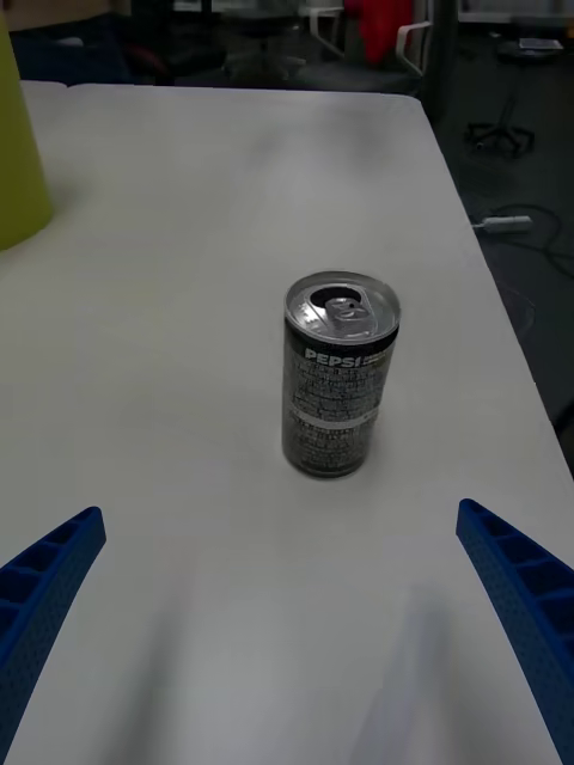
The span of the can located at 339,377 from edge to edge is 5 centimetres.
